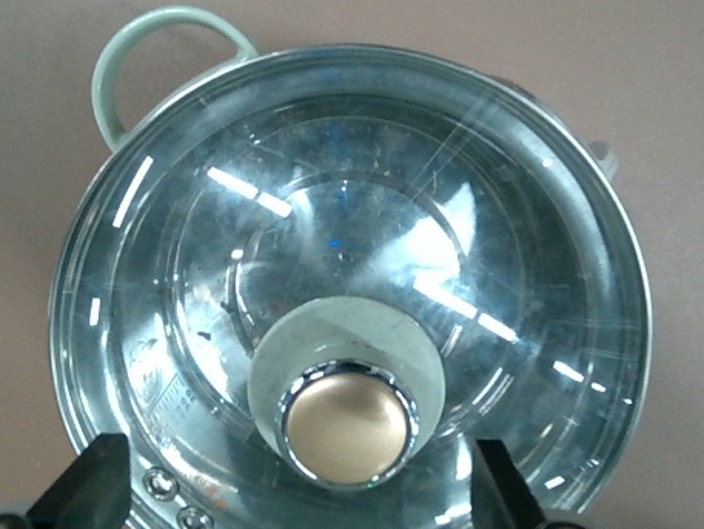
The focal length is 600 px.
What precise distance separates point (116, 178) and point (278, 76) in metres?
0.072

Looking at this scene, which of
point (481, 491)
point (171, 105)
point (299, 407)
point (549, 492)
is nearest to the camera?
point (481, 491)

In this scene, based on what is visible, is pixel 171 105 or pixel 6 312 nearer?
pixel 171 105

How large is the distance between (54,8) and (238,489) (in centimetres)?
28.5

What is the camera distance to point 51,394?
38.7cm

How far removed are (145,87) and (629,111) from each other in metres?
0.285

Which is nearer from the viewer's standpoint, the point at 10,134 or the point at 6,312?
the point at 10,134

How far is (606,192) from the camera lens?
21.6 cm

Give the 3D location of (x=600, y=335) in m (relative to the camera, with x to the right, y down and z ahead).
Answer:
(0.096, 0.027, 0.232)

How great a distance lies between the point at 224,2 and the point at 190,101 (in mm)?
150

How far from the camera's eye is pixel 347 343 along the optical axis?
0.184 metres

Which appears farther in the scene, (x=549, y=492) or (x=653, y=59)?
(x=653, y=59)

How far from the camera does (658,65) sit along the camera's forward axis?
344 millimetres

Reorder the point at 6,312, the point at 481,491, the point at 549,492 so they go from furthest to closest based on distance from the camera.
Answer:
1. the point at 6,312
2. the point at 549,492
3. the point at 481,491

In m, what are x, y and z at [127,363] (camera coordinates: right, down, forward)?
(-0.095, 0.041, 0.250)

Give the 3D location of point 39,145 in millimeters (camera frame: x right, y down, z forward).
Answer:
(-189, -72, 352)

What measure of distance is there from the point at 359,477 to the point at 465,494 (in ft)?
0.293

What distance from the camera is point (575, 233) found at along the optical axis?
22.4 centimetres

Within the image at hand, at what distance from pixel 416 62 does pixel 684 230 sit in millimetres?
239

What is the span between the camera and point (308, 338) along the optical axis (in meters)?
0.187

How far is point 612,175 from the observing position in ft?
1.154

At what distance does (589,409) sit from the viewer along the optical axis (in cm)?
23.9

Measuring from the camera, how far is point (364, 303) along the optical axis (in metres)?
0.193
